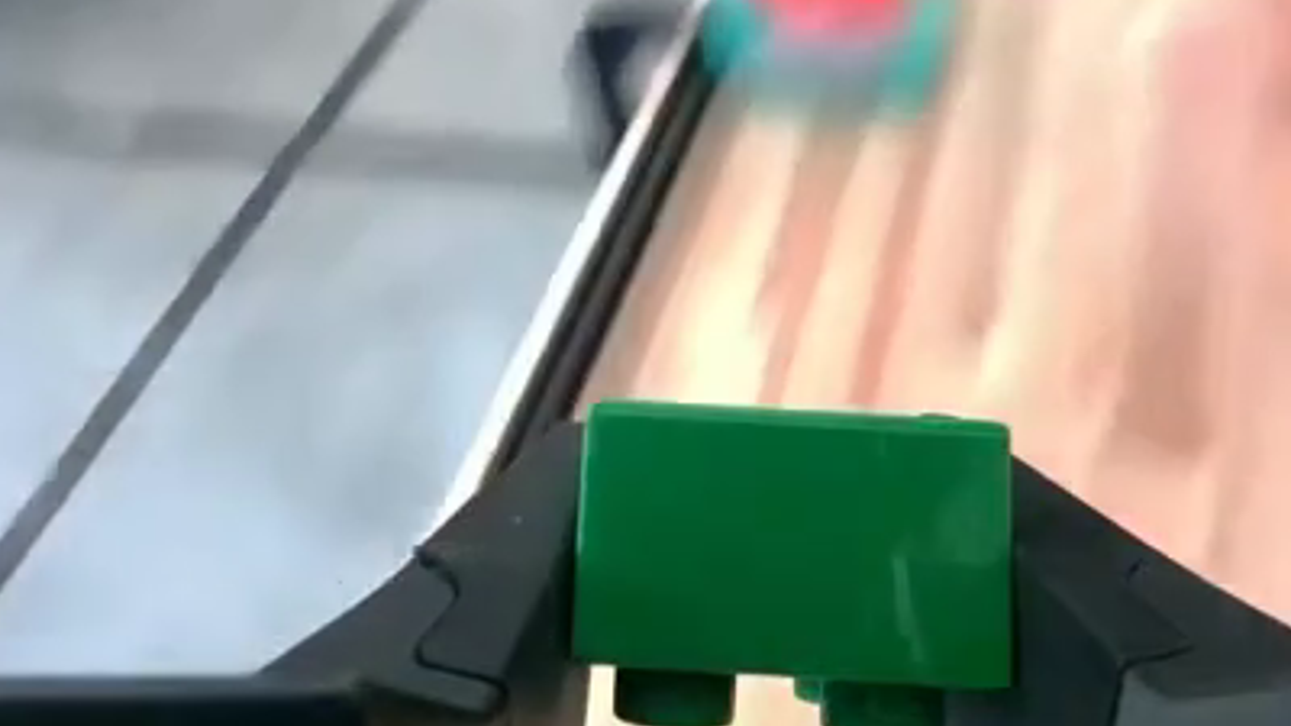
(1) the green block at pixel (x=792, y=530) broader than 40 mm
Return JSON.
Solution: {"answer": false}
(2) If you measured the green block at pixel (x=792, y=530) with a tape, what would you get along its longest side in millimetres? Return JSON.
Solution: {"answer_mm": 32}
